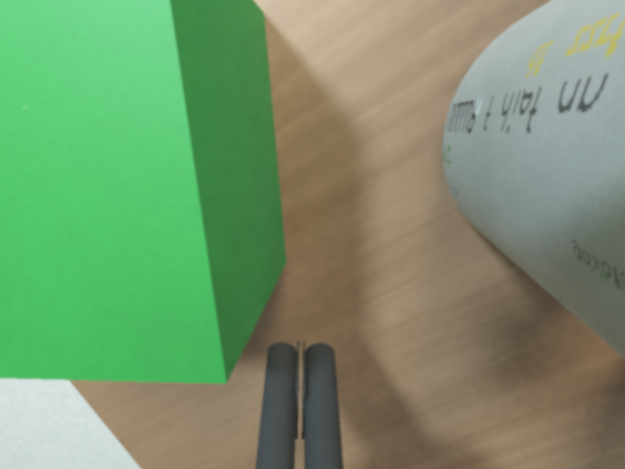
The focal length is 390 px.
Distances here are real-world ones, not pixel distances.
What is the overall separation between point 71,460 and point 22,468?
0.552 ft

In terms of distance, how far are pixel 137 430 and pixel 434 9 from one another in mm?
199

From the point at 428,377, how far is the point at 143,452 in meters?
0.132

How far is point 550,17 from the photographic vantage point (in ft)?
0.243

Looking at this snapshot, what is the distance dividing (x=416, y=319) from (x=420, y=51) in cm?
8.9

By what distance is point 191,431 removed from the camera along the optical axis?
0.169 m

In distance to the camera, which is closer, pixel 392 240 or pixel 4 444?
pixel 392 240

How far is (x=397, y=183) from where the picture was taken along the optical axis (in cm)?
13.2

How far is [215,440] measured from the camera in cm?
16.9

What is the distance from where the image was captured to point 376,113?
0.127 meters

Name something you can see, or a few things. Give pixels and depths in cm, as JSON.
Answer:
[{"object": "block", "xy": [109, 173], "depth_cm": 6.6}]

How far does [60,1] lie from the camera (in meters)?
0.060

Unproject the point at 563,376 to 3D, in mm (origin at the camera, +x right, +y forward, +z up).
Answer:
(90, 144, -51)

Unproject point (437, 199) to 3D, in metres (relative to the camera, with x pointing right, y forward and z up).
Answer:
(0.041, 0.132, 0.012)

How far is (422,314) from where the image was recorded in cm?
14.3

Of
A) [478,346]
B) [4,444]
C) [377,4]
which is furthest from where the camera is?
[4,444]

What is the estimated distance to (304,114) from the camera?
0.129 metres
